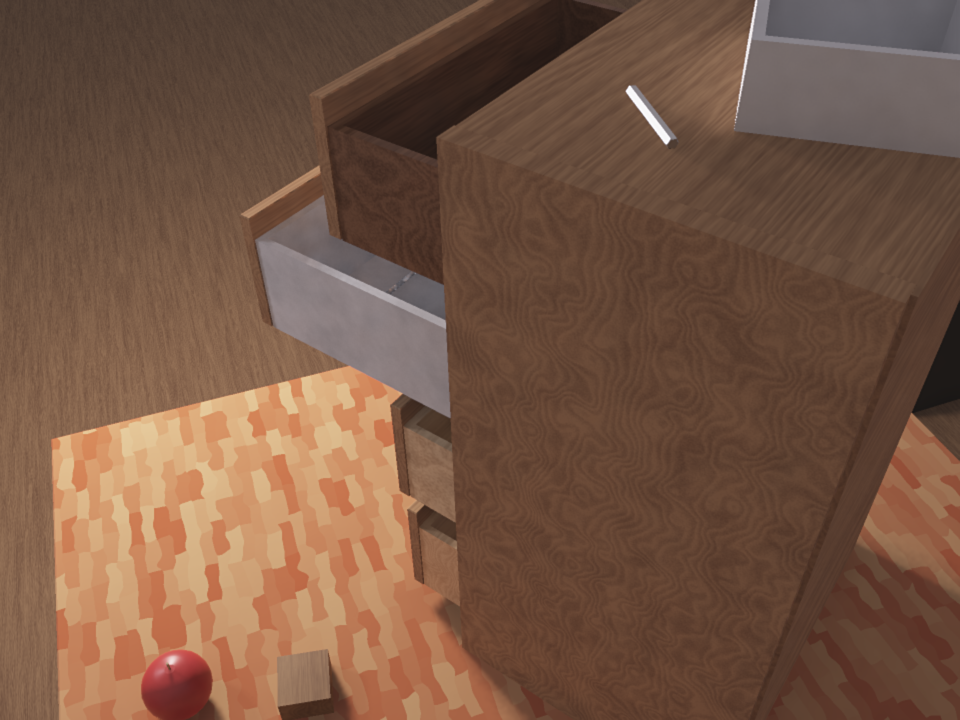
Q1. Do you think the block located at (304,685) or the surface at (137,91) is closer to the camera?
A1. block located at (304,685)

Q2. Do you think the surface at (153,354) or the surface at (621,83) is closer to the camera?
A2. surface at (621,83)

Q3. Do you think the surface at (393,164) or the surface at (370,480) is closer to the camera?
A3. surface at (393,164)

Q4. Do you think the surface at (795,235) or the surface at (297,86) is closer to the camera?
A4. surface at (795,235)

